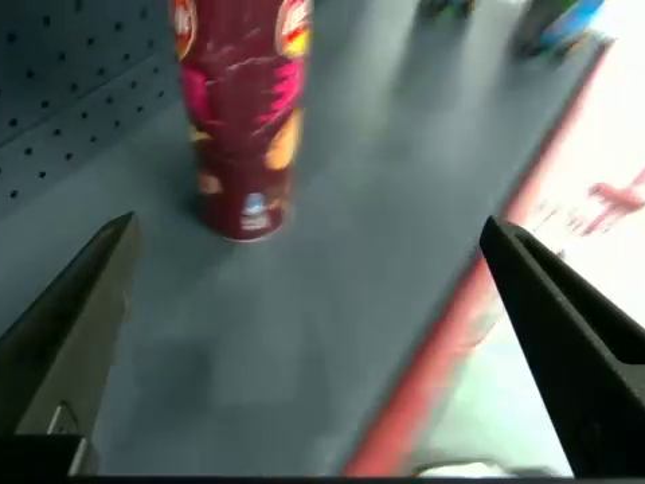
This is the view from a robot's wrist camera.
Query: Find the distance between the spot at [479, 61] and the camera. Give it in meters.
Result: Around 0.493 m.
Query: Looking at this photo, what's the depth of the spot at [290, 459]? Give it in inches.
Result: Approximately 9.3 in.
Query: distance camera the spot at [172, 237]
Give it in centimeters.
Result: Approximately 31.7 cm.
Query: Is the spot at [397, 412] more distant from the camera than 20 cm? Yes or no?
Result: Yes.
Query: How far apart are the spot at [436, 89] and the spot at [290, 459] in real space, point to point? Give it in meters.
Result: It comes to 0.369 m.
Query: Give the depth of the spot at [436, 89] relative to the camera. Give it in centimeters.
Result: The spot at [436, 89] sits about 45.5 cm away.
